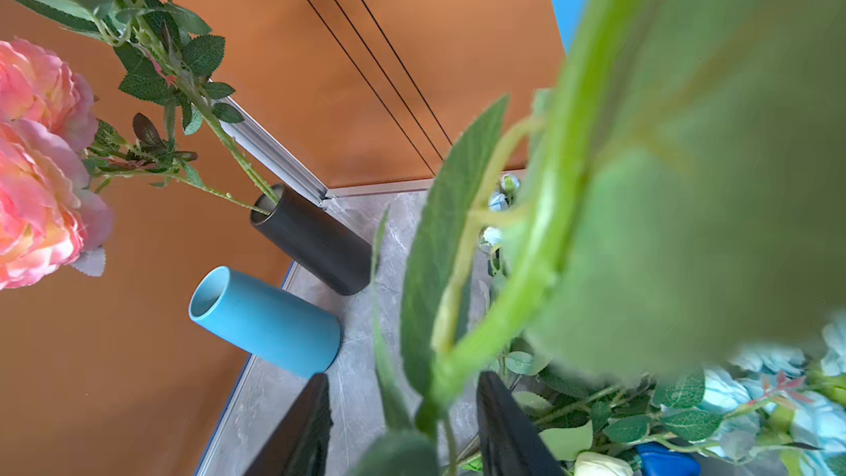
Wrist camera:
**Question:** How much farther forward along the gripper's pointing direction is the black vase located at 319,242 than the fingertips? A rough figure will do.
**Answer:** 37 cm

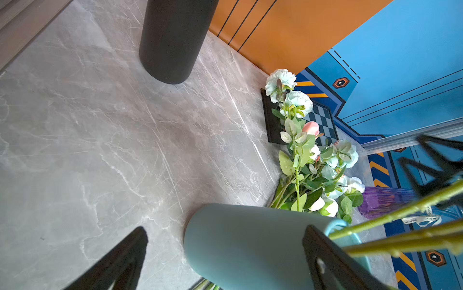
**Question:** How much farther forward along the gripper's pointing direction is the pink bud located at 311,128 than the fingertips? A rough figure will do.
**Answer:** 32 cm

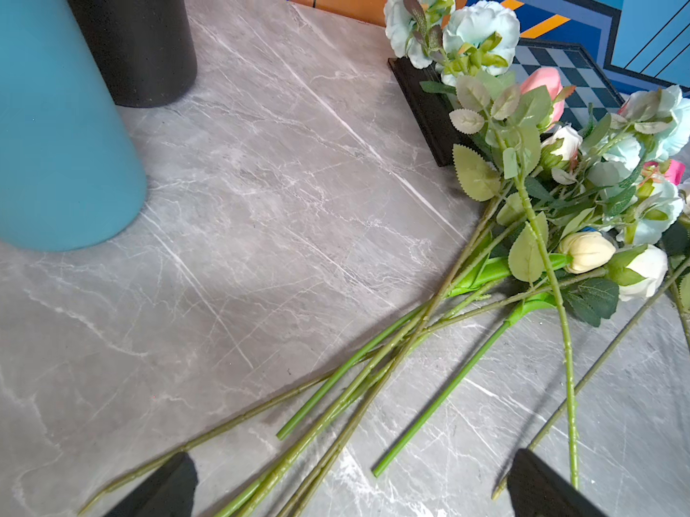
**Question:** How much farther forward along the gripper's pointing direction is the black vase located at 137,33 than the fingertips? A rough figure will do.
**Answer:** 22 cm

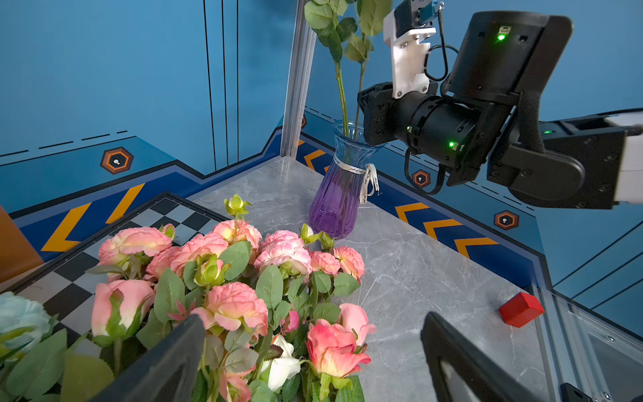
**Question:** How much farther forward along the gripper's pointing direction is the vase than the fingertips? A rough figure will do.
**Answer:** 34 cm

